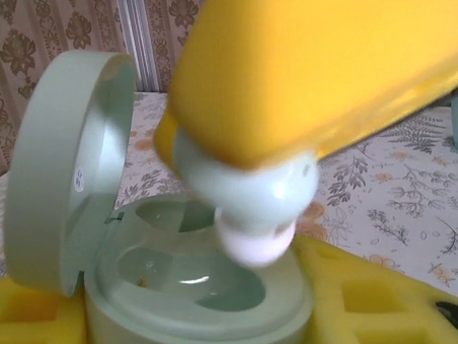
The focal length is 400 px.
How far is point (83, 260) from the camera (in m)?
0.073
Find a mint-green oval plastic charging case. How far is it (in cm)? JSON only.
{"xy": [256, 310], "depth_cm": 6.4}
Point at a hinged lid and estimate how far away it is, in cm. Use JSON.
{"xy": [70, 151], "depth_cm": 5.7}
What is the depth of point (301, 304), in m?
0.067
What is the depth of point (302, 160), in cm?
5.1
